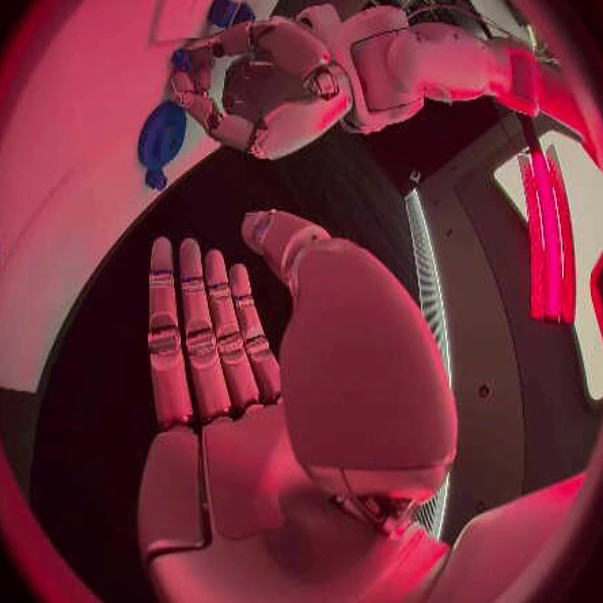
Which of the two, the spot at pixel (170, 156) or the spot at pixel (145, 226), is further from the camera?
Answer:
spot at pixel (145, 226)
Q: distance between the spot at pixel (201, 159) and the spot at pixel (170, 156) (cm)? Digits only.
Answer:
12.3
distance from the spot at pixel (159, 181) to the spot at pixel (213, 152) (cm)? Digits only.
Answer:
15.6
